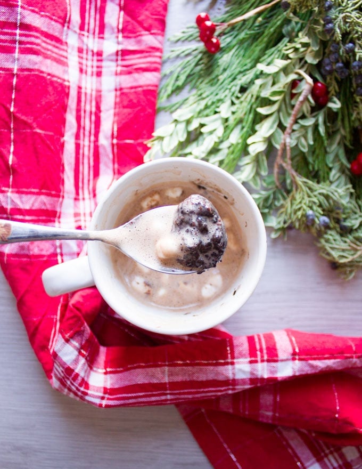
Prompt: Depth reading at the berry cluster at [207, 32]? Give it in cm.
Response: 42.2

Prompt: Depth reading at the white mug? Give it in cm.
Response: 39.6

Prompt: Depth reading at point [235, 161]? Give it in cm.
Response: 42.5

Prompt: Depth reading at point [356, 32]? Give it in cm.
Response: 39.7

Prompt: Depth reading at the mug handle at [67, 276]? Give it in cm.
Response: 37.9

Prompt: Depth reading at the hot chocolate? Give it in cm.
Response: 40.8

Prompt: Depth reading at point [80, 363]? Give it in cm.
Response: 41.6

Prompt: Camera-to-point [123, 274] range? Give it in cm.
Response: 40.7

